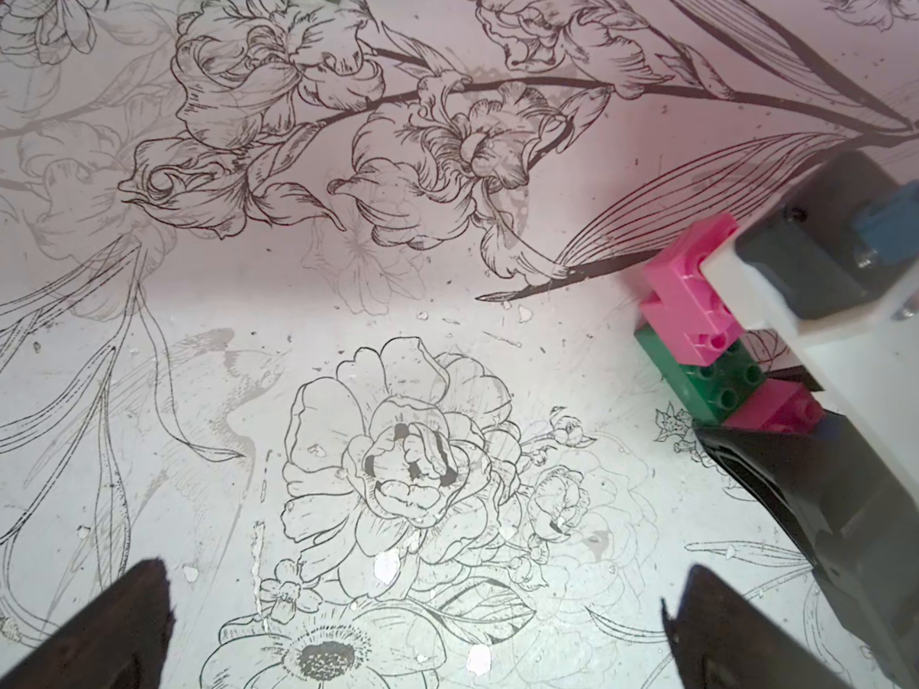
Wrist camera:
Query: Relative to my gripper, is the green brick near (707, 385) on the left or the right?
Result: Right
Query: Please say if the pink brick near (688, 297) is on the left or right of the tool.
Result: Right
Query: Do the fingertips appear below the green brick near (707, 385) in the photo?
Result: Yes
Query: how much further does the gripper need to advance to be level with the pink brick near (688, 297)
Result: Roughly 0.113m
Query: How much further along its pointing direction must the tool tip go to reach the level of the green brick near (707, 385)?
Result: Roughly 0.122m
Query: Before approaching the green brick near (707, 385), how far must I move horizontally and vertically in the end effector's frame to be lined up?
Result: Right 0.123m, then down 0.043m
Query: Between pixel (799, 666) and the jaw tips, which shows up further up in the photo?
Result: The jaw tips
